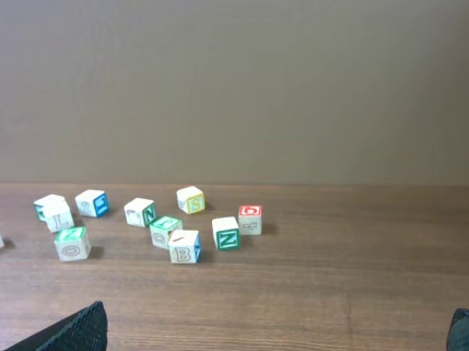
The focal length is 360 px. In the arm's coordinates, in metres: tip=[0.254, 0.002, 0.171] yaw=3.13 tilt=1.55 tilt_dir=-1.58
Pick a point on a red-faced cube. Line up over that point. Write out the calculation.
Red-faced cube: pixel (250, 211)
Going straight down, the gripper lands: below the picture
Error right in the picture ~ -0.037 m
Error up in the picture ~ 0.355 m
Picture right, in the arm's axes = (cos(yaw), sin(yaw)) = (cos(3.13), sin(3.13)) = (-1.000, 0.012)
Picture up, in the arm's axes = (-sin(yaw), cos(yaw)) = (-0.012, -1.000)
Move = error right * picture right + error up * picture up = -0.037 * (-1.000, 0.012) + 0.355 * (-0.012, -1.000) = (0.033, -0.355) m
Goal = tip + move = (0.254, 0.002) + (0.033, -0.355) = (0.287, -0.353) m
Length of the move = sqrt(0.033**2 + (-0.355)**2) = 0.357 m
Lined up before the move (within 0.02 m)? 0.357 >= 0.02, so no
